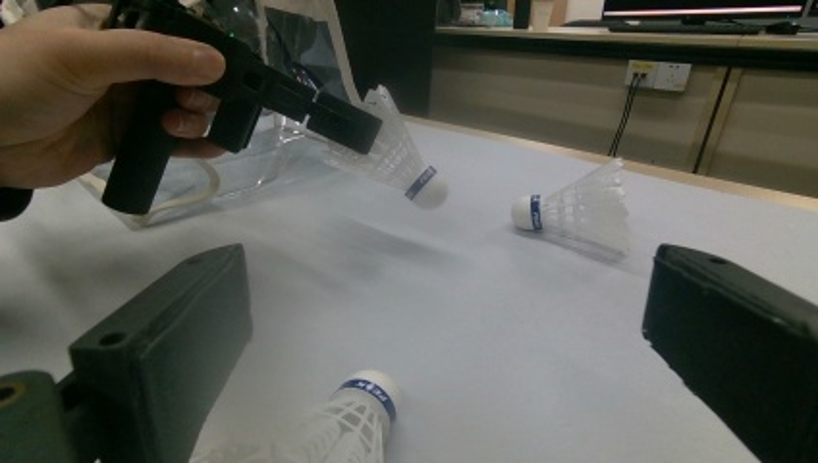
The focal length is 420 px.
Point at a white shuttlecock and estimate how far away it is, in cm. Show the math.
Location: (581, 217)
Endpoints: (511, 215), (623, 206)
Span in pixels = √((623 - 511)² + (215 - 206)²) = 112 px
Real span ≈ 7.6 cm
Depth = focal length · real span / span in pixels = 420 · 7.6 / 112 = 28.5 cm
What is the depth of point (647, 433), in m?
0.164
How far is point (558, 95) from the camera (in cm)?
152.2
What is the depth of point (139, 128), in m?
0.219
